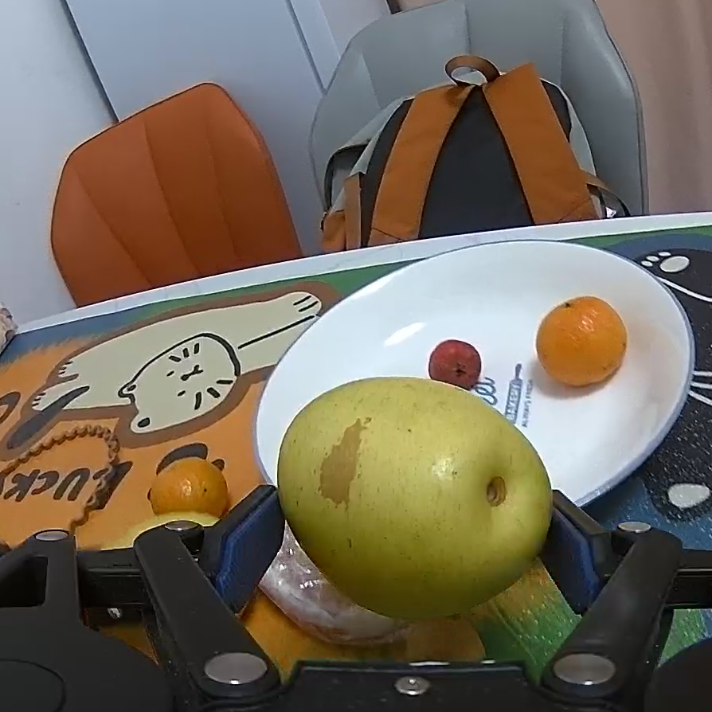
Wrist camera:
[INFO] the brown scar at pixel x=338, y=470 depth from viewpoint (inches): 4.6
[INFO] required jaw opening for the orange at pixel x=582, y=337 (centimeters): 4.4
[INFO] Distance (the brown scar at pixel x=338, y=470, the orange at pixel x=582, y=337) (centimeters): 17.8
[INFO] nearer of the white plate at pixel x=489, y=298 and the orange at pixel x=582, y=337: orange
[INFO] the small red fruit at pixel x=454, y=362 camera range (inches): 11.7
